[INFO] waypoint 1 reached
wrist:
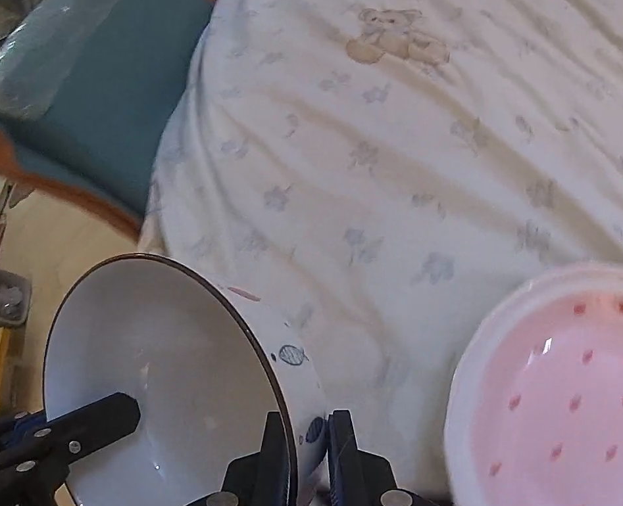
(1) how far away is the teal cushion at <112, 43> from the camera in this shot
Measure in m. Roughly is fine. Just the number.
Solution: 0.34
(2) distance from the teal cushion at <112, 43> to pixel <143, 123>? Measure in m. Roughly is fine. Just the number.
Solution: 0.10
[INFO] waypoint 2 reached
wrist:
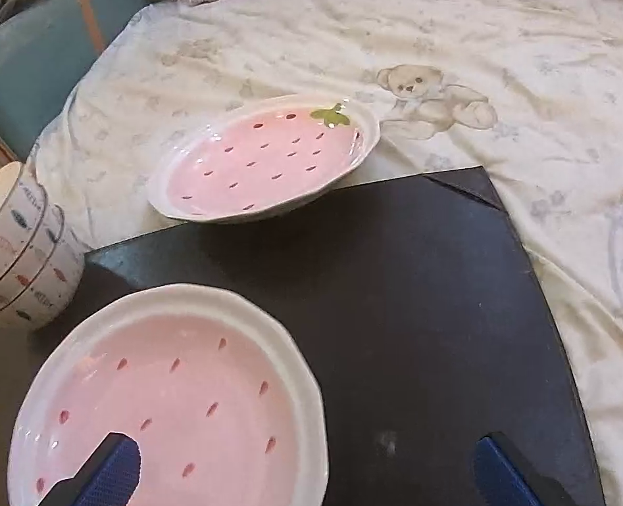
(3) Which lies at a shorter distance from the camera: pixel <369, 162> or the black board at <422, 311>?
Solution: black board at <422, 311>
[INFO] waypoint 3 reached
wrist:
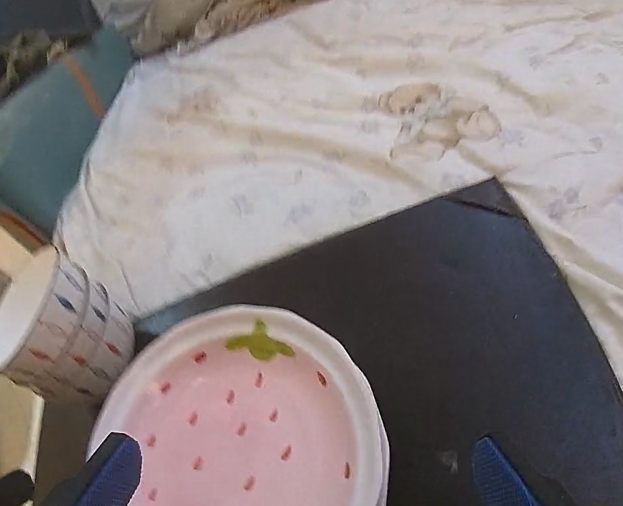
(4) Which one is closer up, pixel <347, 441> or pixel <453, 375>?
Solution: pixel <347, 441>
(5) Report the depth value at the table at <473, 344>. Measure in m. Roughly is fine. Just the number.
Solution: 0.23
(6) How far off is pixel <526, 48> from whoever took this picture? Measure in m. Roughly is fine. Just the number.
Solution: 0.39
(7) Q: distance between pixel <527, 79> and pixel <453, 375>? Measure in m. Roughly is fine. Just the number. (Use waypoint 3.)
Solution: 0.31
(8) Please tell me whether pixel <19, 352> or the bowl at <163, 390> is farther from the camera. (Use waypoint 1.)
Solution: pixel <19, 352>
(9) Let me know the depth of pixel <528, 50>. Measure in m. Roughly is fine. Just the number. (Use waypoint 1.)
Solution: 0.31
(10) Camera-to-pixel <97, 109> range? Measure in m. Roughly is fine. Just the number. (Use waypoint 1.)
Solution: 0.32
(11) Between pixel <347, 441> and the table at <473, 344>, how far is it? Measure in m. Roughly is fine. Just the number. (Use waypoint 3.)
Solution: 0.10
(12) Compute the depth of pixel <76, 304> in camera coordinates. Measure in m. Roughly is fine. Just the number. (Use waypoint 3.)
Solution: 0.26
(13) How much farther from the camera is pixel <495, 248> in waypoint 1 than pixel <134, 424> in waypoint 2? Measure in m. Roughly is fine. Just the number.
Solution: 0.06
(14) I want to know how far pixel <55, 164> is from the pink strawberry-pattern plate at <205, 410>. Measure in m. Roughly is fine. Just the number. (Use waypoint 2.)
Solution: 0.44
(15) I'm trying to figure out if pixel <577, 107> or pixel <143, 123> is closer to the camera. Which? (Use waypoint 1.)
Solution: pixel <577, 107>
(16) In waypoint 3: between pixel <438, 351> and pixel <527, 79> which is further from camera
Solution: pixel <527, 79>
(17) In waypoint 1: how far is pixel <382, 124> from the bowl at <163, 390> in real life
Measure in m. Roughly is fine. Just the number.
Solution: 0.26
